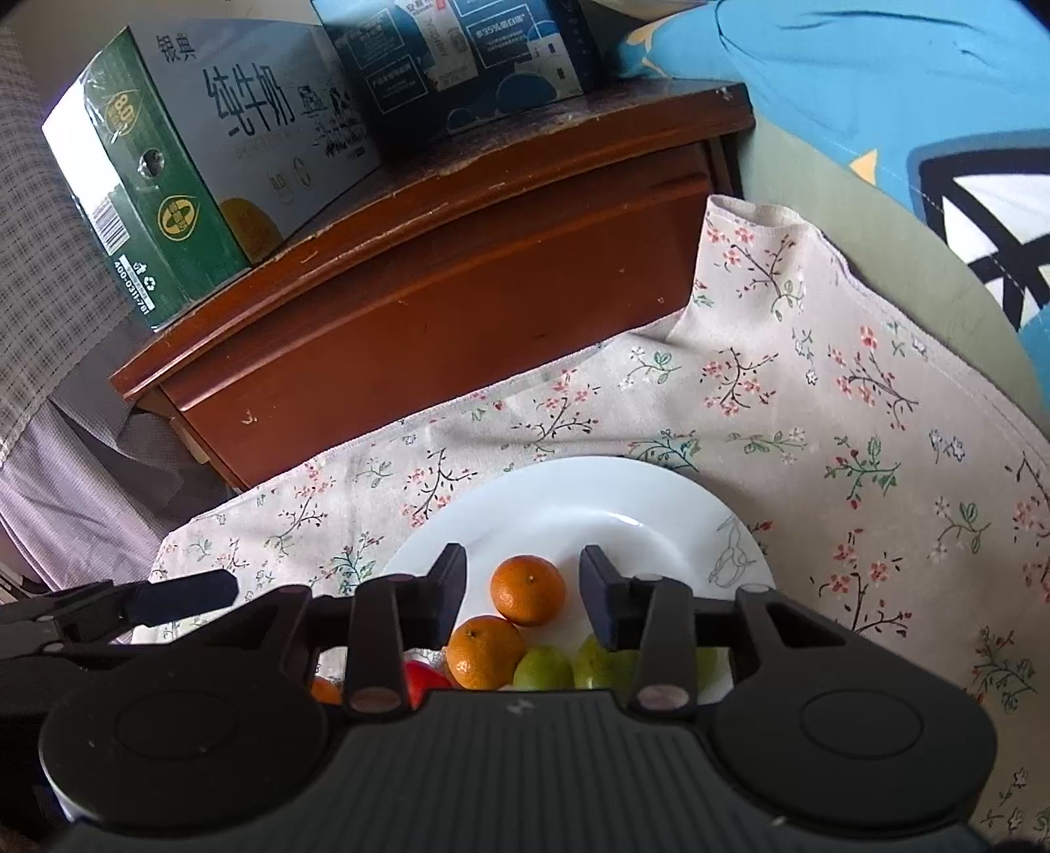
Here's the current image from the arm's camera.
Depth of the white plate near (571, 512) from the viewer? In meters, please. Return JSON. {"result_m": 0.254}
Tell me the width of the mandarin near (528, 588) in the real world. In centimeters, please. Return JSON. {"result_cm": 3.5}
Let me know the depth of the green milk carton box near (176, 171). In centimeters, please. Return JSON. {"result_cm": 20.4}
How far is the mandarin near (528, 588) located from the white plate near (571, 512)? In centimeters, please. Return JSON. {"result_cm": 5.9}
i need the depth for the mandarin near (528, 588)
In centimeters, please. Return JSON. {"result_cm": 20.7}
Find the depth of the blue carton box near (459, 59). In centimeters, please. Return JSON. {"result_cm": 36.1}
